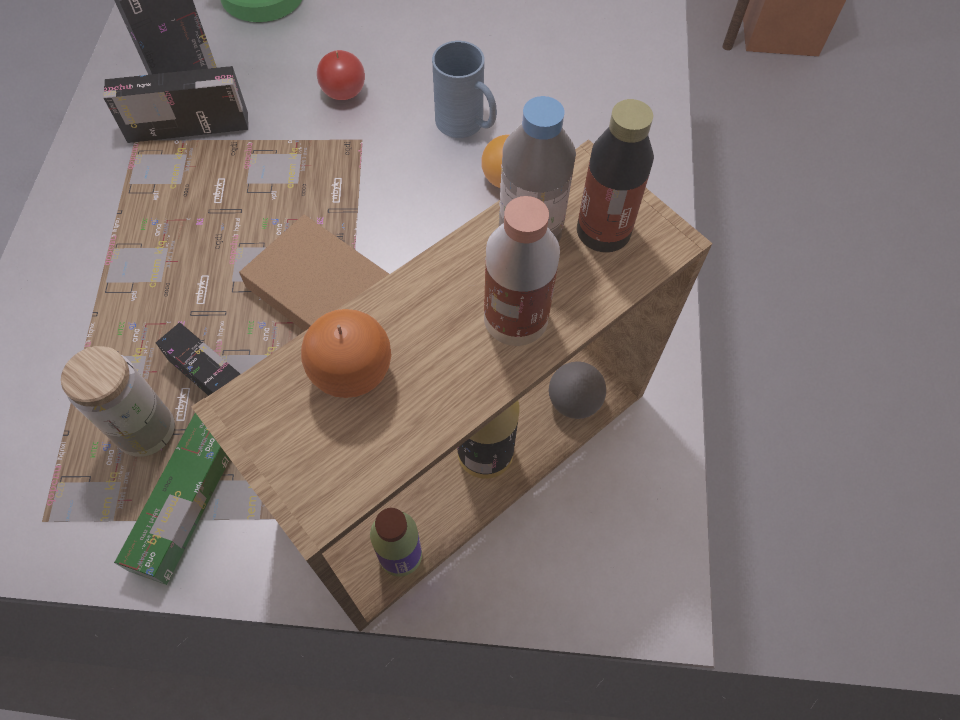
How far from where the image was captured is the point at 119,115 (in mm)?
1103

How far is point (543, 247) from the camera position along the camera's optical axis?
551 millimetres

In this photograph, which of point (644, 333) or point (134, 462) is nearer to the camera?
point (644, 333)

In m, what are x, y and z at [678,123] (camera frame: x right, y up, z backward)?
(0.294, 0.350, -1.181)

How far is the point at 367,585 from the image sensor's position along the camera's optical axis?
0.852m

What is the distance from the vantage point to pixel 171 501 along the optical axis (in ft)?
2.827

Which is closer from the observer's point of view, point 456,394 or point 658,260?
point 456,394

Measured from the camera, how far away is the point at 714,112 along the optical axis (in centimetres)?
204.5

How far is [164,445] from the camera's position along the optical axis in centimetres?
92.7

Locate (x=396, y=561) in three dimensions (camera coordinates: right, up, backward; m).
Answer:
(-0.084, -0.202, -0.797)

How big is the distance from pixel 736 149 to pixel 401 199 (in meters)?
1.195

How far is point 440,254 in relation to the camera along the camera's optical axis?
2.250ft

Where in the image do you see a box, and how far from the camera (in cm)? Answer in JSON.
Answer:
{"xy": [174, 505], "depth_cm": 86.0}

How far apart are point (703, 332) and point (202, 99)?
1124 millimetres

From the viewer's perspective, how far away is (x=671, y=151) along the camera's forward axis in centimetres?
115.5

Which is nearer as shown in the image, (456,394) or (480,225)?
(456,394)

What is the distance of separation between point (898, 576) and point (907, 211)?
894mm

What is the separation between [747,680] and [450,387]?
0.358 m
